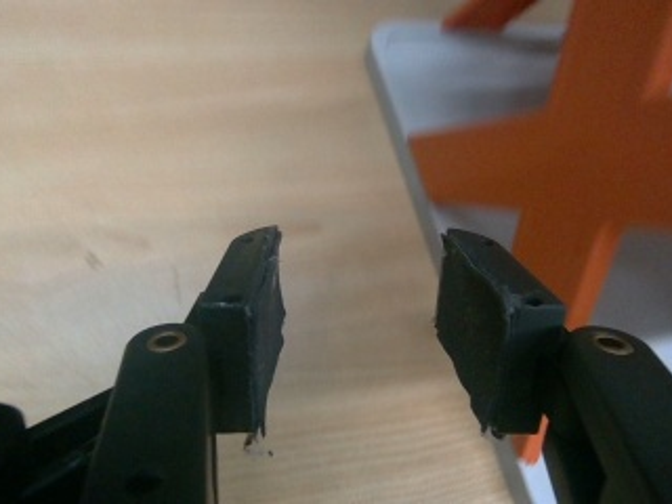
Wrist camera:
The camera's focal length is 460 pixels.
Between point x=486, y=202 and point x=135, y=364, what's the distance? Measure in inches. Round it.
around 5 inches
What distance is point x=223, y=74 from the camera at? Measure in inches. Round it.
around 9 inches
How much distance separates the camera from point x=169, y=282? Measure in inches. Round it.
around 7 inches
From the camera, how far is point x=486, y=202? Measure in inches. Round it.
around 7 inches
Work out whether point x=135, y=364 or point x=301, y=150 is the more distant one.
point x=301, y=150
